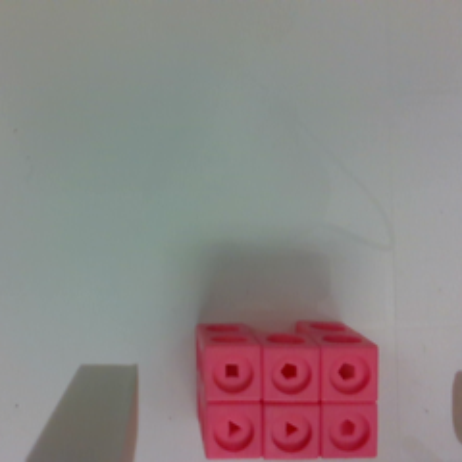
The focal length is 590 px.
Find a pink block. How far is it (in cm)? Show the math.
Position in the image: (349, 424)
Endpoints: (322, 430), (376, 430)
Size in the image = 376 - 322 = 54 px
Physical size ≈ 1.8 cm
Depth = focal length · physical size / size in the image = 590 · 1.8 / 54 = 19.7 cm
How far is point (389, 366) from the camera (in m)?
0.240
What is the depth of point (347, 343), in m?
0.206
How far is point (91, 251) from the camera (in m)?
0.235
